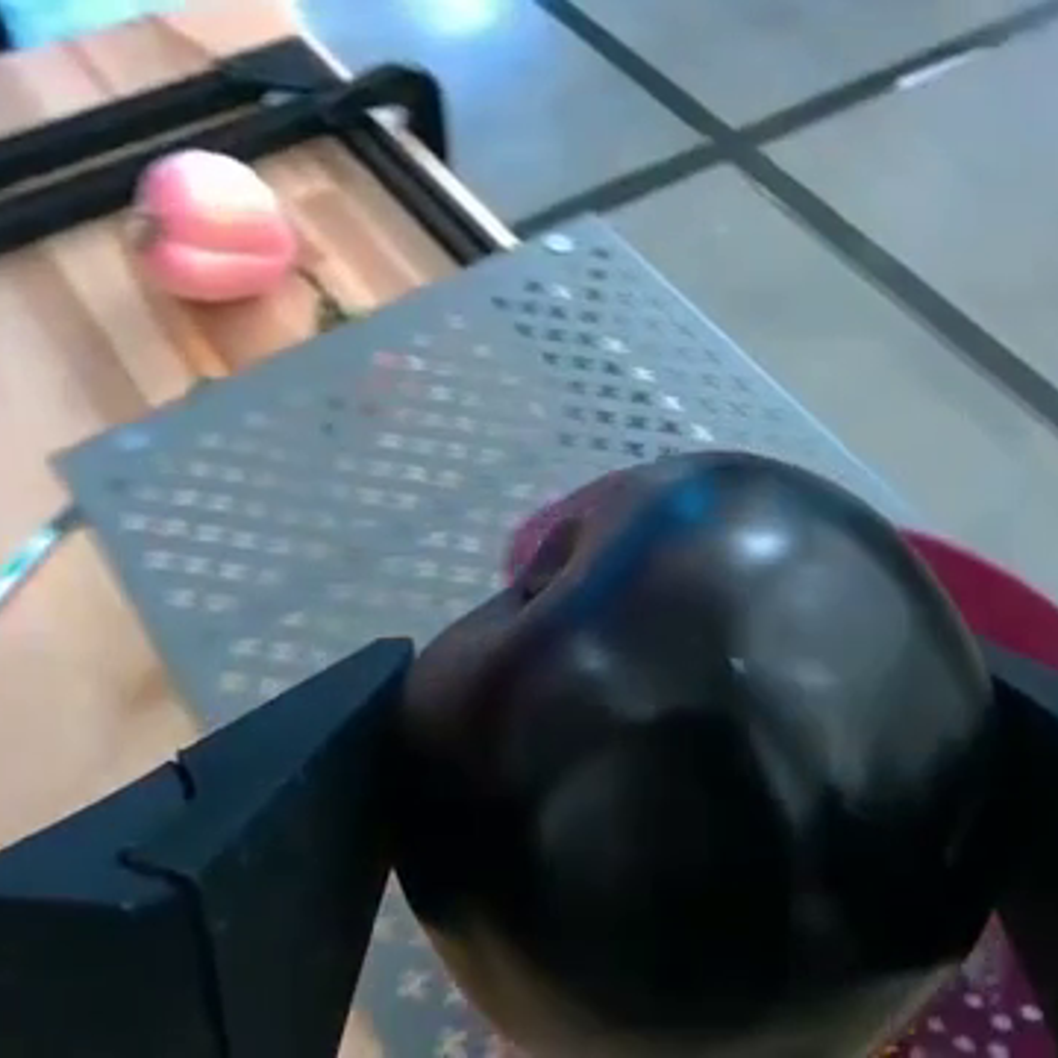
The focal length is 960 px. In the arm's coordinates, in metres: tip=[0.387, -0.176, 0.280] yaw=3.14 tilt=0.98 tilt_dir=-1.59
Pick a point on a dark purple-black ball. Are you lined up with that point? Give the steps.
Dark purple-black ball: pixel (680, 747)
Going straight down, the gripper lands at: (698, 689)
Error right in the image ~ -0.005 m
Error up in the image ~ -0.018 m
Image right, in the arm's axes = (cos(yaw), sin(yaw)) = (cos(3.14), sin(3.14)) = (-1.000, 0.002)
Image up, in the arm's axes = (-sin(yaw), cos(yaw)) = (-0.002, -1.000)
Move = error right * image right + error up * image up = -0.005 * (-1.000, 0.002) + (-0.018) * (-0.002, -1.000) = (0.005, 0.018) m
Goal = tip + move = (0.387, -0.176) + (0.005, 0.018) = (0.392, -0.158) m
Distance to move = sqrt(0.005**2 + 0.018**2) = 0.019 m
Lined up (within 0.02 m)? 0.019 < 0.02, so yes
